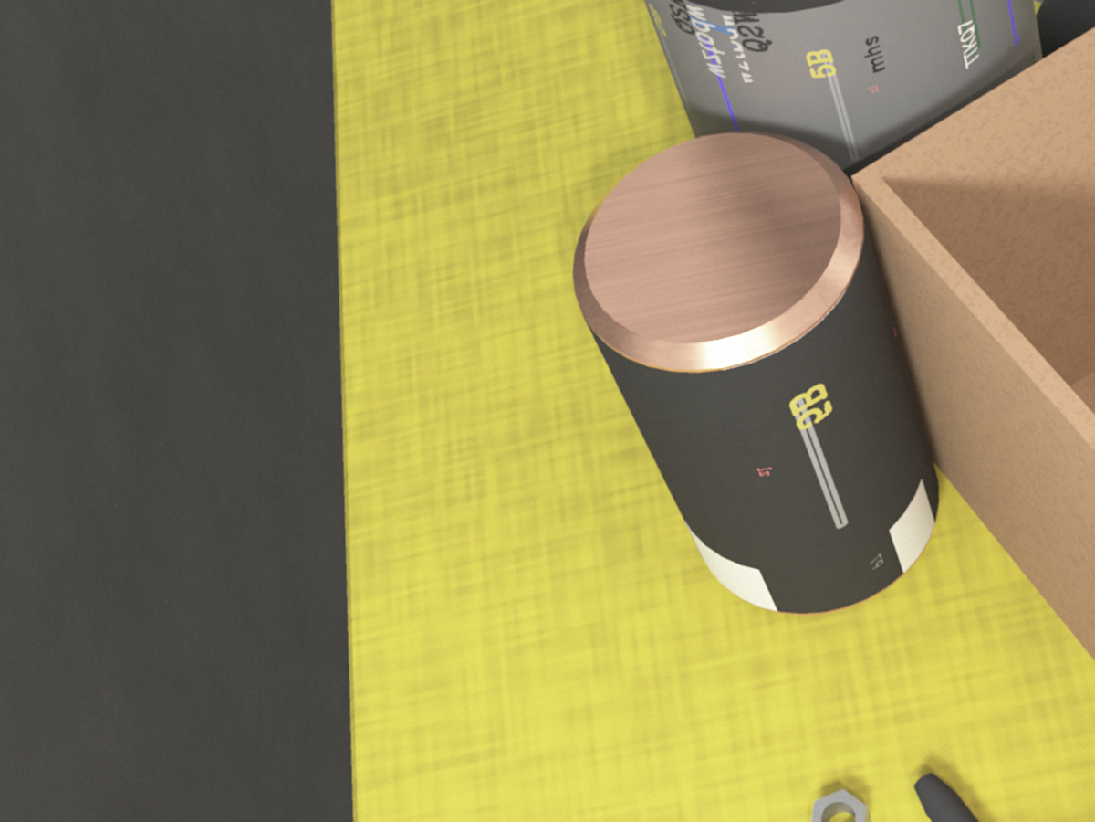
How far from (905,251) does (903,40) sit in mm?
46

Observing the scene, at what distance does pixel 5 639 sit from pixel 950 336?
15.55 inches

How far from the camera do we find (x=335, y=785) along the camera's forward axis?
3.240ft

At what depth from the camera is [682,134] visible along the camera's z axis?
0.626 metres

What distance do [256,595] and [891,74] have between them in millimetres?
572

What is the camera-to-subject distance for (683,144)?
1.502 ft

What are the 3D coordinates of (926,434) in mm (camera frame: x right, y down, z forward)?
(99, 6, 522)

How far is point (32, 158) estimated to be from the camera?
822mm

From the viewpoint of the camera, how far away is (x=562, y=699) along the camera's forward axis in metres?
0.529

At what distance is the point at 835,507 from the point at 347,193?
24.4 cm

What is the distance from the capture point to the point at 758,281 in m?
0.430

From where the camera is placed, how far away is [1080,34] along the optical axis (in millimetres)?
563

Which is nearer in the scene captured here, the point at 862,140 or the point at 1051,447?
the point at 1051,447

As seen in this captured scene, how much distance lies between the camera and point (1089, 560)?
0.437 meters

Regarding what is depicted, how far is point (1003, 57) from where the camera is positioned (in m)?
0.459

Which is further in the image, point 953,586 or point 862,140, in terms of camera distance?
point 953,586

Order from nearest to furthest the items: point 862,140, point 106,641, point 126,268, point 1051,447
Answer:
point 1051,447
point 862,140
point 106,641
point 126,268

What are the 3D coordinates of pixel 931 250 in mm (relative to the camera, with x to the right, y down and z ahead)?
(81, -34, 423)

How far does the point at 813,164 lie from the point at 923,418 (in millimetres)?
99

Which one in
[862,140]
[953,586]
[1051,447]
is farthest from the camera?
[953,586]

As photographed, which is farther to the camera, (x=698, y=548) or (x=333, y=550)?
(x=333, y=550)

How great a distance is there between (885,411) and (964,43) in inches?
3.37

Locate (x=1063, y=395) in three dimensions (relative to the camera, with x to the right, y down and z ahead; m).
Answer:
(0.102, -0.003, 0.394)
